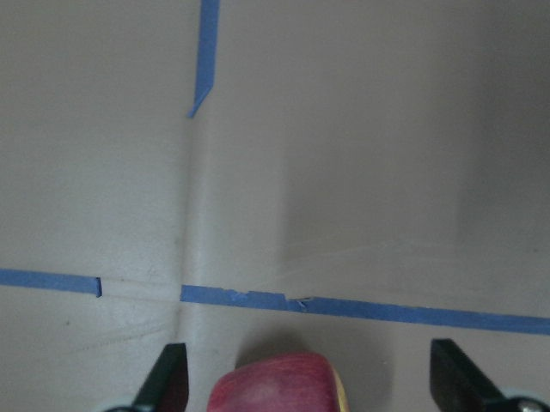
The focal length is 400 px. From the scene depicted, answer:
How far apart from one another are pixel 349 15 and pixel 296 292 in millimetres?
154

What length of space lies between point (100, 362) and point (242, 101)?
172 millimetres

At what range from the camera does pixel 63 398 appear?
23.7 centimetres

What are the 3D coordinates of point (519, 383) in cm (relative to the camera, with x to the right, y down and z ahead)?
(14.1, 10.3, 23.0)

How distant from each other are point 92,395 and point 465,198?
0.244m

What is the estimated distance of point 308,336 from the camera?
0.230 m

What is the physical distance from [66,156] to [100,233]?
0.154 feet

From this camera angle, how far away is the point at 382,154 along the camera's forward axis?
0.719 ft

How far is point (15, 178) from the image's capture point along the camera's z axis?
0.738 ft

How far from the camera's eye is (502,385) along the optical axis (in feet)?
0.755

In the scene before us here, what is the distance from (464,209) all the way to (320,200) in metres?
0.079

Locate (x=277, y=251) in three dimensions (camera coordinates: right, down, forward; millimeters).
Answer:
(0, 25, 225)

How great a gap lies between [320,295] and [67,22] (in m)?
0.205

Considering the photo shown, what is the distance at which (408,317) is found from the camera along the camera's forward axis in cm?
22.7

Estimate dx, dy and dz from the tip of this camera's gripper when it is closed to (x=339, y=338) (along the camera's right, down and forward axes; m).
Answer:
(0.024, 0.019, 0.069)

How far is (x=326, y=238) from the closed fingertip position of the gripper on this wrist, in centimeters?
7.7

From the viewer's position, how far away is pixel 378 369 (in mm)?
231

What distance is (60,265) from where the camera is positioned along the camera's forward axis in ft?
0.752

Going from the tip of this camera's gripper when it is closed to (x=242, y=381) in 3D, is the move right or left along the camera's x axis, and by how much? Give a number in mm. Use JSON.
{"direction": "left", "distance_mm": 28}

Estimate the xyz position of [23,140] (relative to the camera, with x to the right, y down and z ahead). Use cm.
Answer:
(-14.2, -3.7, 22.3)

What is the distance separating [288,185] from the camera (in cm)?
22.2

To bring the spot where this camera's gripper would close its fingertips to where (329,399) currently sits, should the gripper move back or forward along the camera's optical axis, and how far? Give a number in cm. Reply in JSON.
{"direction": "forward", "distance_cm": 2.1}
